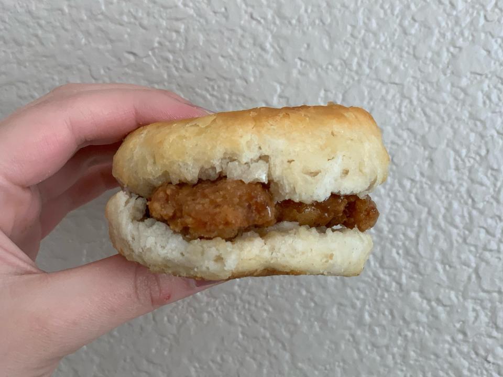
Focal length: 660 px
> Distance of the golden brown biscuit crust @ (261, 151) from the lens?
7.6 inches
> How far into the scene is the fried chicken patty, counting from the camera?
7.6 inches
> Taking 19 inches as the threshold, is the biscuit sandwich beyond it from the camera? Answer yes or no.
no
